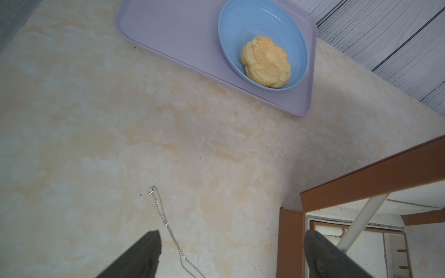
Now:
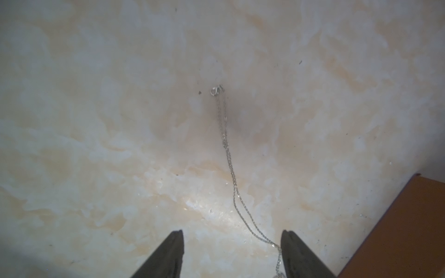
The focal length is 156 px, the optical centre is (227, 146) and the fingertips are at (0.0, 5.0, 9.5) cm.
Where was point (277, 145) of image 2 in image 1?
[201, 209]
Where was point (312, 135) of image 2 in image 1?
[222, 195]
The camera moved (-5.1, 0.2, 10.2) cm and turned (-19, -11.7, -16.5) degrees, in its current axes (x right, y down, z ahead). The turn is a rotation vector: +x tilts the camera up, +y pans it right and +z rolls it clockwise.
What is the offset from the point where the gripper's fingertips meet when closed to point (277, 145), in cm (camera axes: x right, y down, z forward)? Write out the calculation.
Same point in image 1: (201, 209)
Lens distortion: small
Corrected for the turn = (201, 209) rotated by (19, 11.7, 16.5) degrees = (225, 149)
Parallax in x = 225 − 277 = -52 px
Pixels from centre = 225 − 227 = -2 px
Depth = (focal length × move right − pixels from centre × move ahead) ÷ parallax = (156 × (-5.1) − (-2) × 10.2) ÷ (-52) = (-795.6 − (-20.4)) ÷ (-52) = -775.2 ÷ (-52) = 14.9 cm
Right of the camera = (x − centre x) × depth ÷ focal length = (277 − 227) × 14.9 ÷ 156 = 4.8 cm
Down from the camera = (y − centre y) × depth ÷ focal length = (145 − 146) × 14.9 ÷ 156 = -0.1 cm
Offset = (right, down, depth) − fingertips = (4.8, -0.1, 14.9) − (0.0, 5.0, 9.5) = (4.8, -5.1, 5.4) cm
Would closing now pinch that exact spot? no
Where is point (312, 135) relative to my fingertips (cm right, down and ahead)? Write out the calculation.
Same point in image 1: (222, 195)
Lens distortion: small
Corrected for the turn = (222, 195) rotated by (19, 11.7, 16.5) degrees = (247, 144)
Parallax in x = 247 − 312 = -65 px
Pixels from centre = 247 − 227 = 20 px
Depth = (focal length × move right − pixels from centre × move ahead) ÷ parallax = (156 × (-5.1) − 20 × 10.2) ÷ (-65) = (-795.6 − 204) ÷ (-65) = -999.6 ÷ (-65) = 15.4 cm
Right of the camera = (x − centre x) × depth ÷ focal length = (312 − 227) × 15.4 ÷ 156 = 8.4 cm
Down from the camera = (y − centre y) × depth ÷ focal length = (135 − 146) × 15.4 ÷ 156 = -1.1 cm
Offset = (right, down, depth) − fingertips = (8.4, -1.1, 15.4) − (0.0, 5.0, 9.5) = (8.4, -6.1, 5.9) cm
Would closing now pinch that exact spot? no
